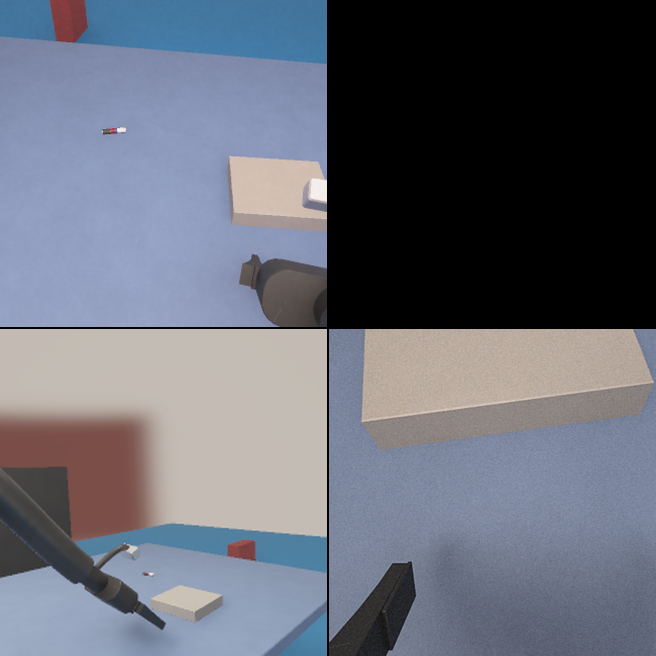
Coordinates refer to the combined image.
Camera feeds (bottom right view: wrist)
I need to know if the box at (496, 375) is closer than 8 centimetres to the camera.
no

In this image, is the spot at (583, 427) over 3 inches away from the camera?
yes

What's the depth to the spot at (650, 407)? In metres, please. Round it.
Maybe 0.21 metres.

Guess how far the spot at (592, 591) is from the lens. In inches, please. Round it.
Roughly 7 inches from the viewpoint.

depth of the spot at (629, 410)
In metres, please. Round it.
Roughly 0.20 metres from the viewpoint.

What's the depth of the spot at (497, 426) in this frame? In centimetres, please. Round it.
20 centimetres from the camera.

